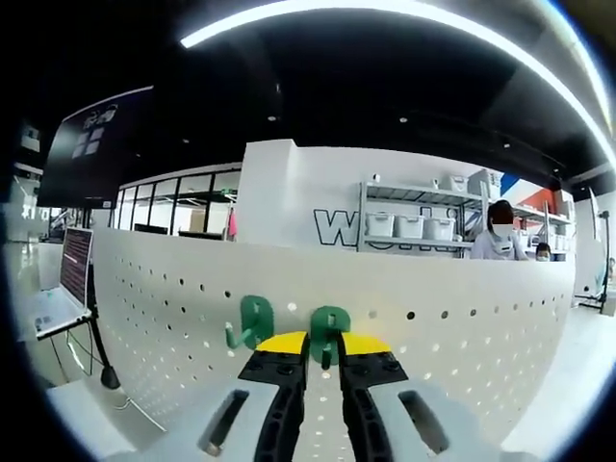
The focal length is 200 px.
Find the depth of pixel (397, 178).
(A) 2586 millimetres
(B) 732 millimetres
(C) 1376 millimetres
A
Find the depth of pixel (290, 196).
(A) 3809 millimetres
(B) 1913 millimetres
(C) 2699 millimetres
C
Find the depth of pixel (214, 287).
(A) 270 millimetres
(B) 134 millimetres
B
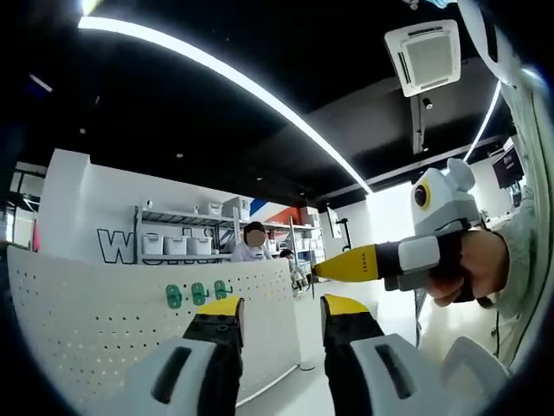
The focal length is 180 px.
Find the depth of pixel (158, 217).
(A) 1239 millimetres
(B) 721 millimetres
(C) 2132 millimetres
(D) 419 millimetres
C
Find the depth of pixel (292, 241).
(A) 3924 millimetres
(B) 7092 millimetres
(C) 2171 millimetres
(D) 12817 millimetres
A
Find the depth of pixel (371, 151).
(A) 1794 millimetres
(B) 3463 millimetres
B
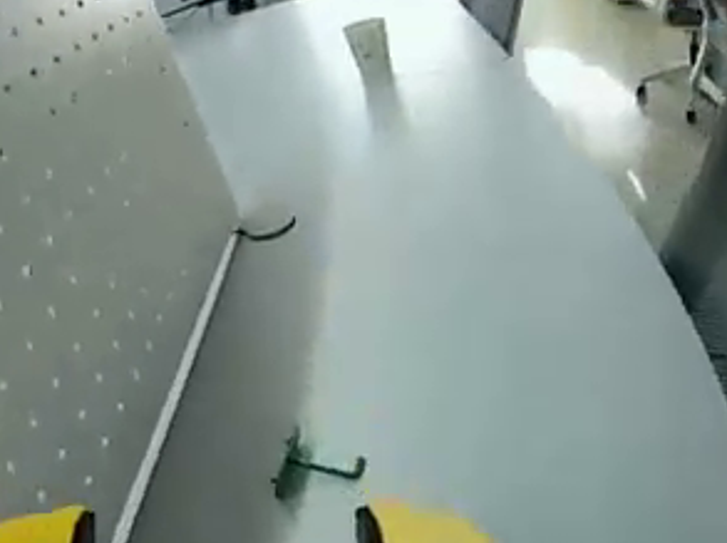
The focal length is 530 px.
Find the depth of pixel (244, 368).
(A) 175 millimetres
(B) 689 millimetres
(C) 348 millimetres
C
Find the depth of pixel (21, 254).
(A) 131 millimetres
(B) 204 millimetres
B
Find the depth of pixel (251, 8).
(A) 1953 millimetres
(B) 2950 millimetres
A
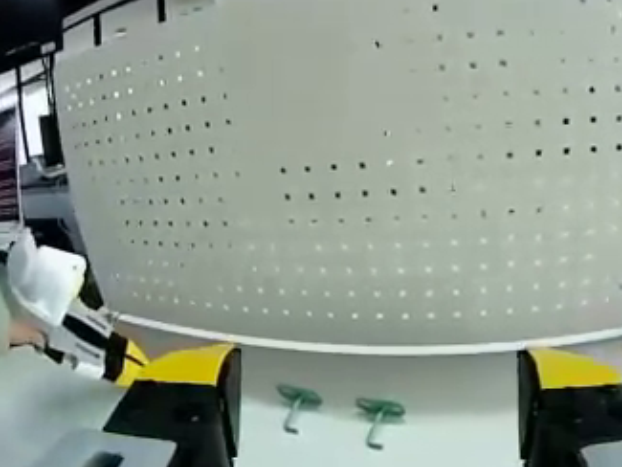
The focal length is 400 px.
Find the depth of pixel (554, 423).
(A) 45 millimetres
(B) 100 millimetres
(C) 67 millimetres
C
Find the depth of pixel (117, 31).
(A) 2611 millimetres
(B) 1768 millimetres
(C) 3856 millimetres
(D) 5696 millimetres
C
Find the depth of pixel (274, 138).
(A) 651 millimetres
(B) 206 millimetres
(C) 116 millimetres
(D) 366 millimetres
D
